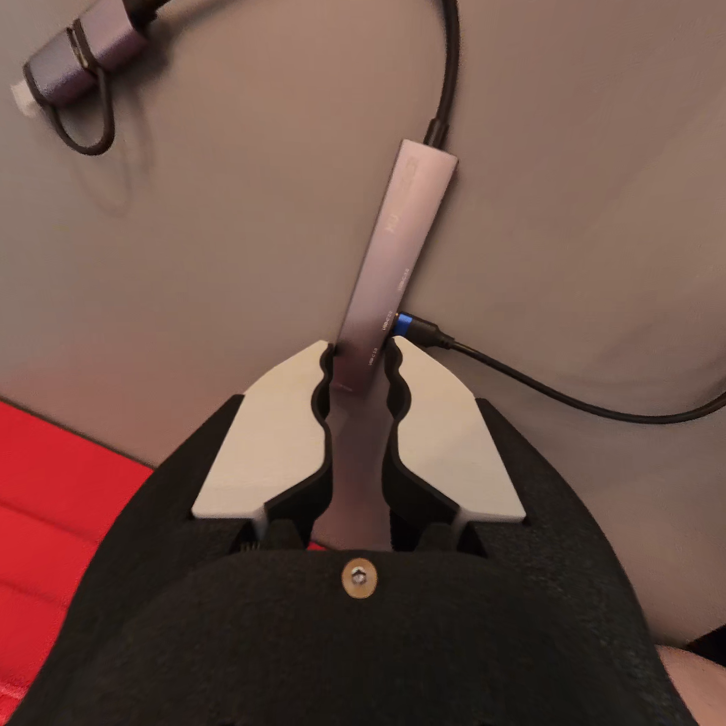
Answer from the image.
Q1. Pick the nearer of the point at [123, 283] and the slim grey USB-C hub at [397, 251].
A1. The slim grey USB-C hub at [397, 251]

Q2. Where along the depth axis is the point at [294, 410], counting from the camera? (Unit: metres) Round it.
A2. Approx. 0.09m

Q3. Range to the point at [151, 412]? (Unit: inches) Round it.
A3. Approx. 7in

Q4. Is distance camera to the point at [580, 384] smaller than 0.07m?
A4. No

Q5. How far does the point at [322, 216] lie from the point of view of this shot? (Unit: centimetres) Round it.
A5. Approx. 13cm

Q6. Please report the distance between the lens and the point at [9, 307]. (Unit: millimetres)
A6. Approx. 161mm

